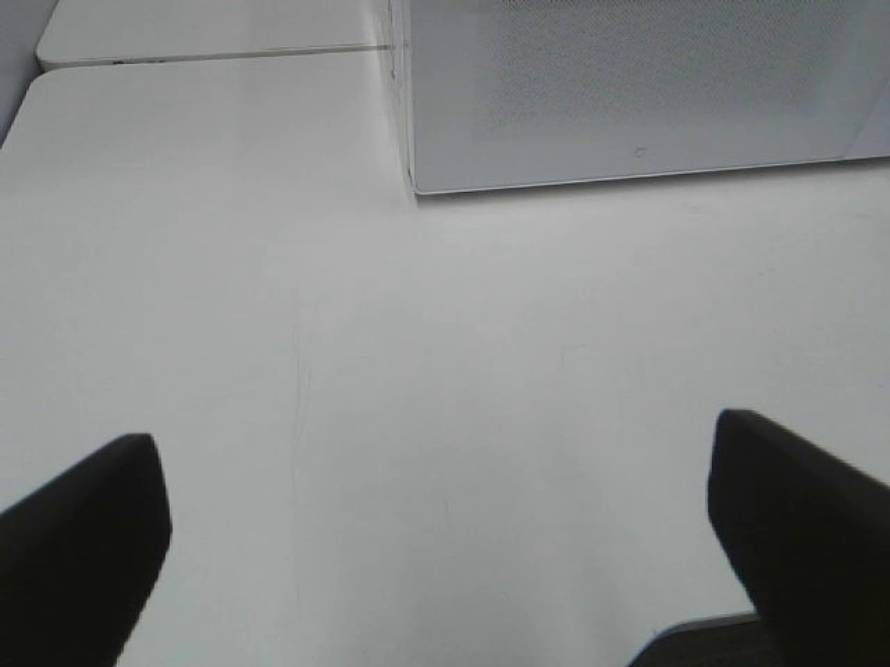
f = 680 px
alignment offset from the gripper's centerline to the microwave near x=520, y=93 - 0.061 m to the right, 0.039 m up
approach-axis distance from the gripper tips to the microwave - 0.400 m
